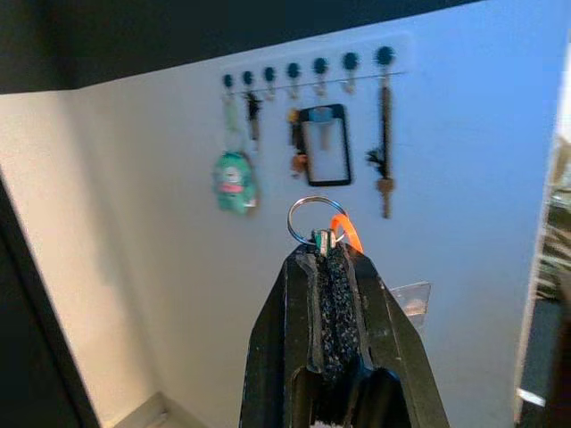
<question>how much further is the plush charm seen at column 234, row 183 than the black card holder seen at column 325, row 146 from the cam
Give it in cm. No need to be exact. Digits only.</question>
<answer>11</answer>
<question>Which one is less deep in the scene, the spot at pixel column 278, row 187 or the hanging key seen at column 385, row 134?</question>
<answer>hanging key seen at column 385, row 134</answer>
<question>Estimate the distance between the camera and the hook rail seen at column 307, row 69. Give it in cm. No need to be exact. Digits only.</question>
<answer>46</answer>
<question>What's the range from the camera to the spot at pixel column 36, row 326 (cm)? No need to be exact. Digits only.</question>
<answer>84</answer>
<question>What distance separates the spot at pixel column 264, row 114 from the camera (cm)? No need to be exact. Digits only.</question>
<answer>53</answer>
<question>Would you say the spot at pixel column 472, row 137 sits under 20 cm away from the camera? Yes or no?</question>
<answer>No</answer>
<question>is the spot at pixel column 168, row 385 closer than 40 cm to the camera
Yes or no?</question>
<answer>No</answer>
